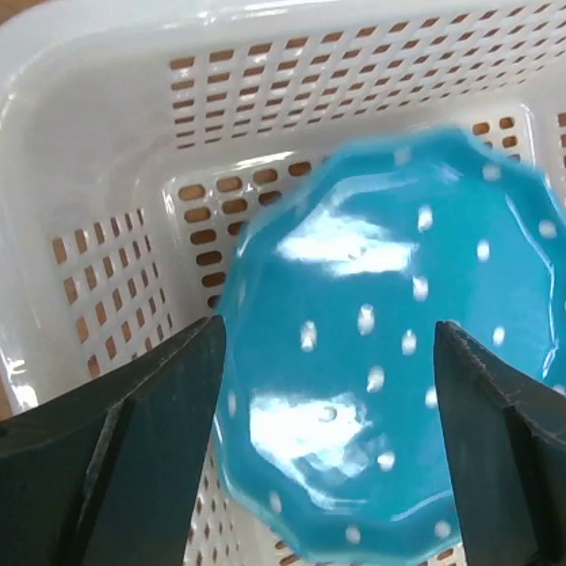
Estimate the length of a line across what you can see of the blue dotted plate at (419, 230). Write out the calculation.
Real size ≈ 18.5 cm
Edge pixels: (250, 508), (528, 168)
Size in pixels = √((528 − 250)² + (508 − 168)²) = 439 px
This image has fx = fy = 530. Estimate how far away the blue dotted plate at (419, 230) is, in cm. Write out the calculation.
Depth = focal length × real size / size in pixels = 530 × 18.5 / 439 = 22.3 cm
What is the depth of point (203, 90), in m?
0.15
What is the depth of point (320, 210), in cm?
21.1
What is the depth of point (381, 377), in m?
0.23
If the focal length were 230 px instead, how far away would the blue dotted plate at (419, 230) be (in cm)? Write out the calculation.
Depth = focal length × real size / size in pixels = 230 × 18.5 / 439 = 9.7 cm
